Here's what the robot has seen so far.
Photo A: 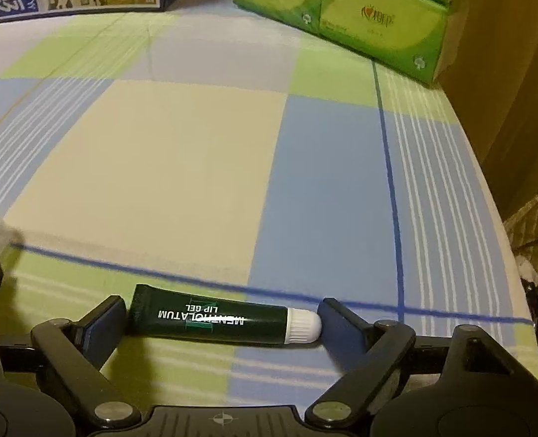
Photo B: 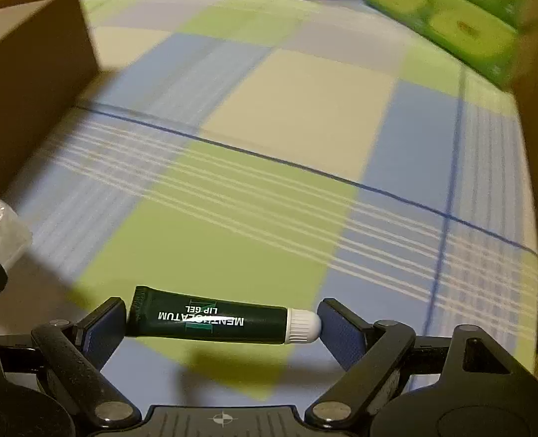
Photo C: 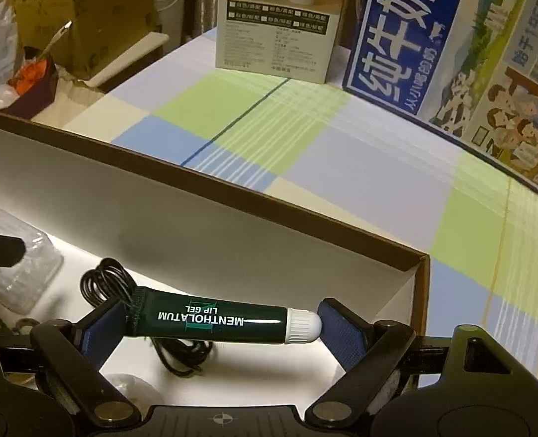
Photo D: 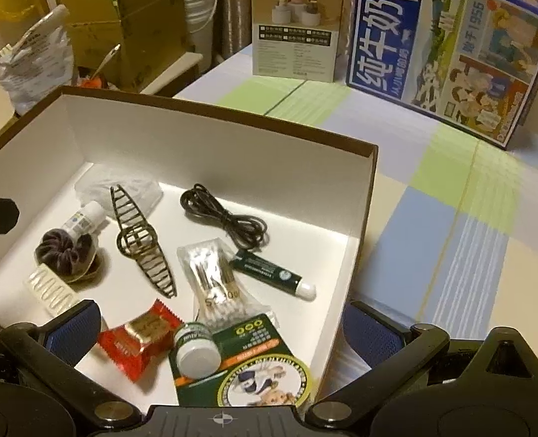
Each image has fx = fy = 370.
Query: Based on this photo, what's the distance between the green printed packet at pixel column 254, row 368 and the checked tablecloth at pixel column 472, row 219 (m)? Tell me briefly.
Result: Close to 0.316 metres.
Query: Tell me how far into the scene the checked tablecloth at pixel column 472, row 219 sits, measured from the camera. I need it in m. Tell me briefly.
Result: Around 0.403 metres.
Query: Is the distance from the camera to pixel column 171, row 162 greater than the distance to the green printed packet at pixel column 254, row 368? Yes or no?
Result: yes
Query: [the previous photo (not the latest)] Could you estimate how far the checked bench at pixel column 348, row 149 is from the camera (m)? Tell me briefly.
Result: 0.360 metres, roughly.
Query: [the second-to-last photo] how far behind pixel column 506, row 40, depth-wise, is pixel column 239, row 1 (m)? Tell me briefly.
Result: By about 0.069 metres.
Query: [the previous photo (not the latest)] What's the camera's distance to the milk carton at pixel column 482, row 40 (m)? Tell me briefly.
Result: Somewhere near 0.293 metres.
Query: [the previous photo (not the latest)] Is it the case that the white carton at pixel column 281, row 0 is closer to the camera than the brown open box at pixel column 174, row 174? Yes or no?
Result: no
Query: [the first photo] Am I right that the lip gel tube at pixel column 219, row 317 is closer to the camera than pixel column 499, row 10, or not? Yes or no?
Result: yes
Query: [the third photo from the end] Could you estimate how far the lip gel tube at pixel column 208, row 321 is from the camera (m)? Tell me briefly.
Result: 0.133 metres from the camera.
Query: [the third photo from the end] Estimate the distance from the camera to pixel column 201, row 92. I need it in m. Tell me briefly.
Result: Somewhere near 0.360 metres.
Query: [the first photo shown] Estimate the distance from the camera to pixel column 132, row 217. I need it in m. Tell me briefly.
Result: Depth: 0.192 metres.
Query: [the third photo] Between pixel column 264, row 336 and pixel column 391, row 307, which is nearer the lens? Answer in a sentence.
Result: It's pixel column 264, row 336.
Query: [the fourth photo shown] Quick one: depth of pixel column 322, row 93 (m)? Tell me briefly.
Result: Depth: 0.556 metres.
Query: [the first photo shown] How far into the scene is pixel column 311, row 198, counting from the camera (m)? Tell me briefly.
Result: Roughly 0.213 metres.
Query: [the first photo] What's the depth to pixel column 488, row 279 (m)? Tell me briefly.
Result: 0.188 metres, roughly.
